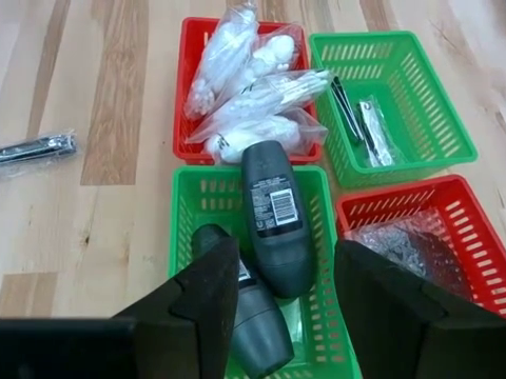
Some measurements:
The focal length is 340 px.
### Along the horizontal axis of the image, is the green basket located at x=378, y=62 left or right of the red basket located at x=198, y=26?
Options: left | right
right

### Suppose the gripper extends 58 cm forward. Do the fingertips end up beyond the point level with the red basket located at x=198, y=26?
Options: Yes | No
Yes

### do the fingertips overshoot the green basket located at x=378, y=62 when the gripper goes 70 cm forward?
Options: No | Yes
Yes

